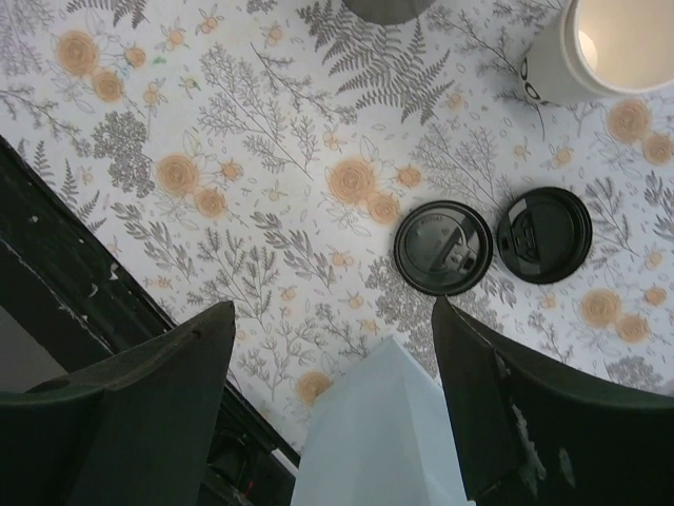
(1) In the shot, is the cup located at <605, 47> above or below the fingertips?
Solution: above
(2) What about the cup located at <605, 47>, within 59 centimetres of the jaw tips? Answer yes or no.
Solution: yes
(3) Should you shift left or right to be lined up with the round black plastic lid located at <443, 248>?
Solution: right
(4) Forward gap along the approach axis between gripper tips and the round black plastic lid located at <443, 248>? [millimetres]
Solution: 186
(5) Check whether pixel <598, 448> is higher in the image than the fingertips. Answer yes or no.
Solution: no
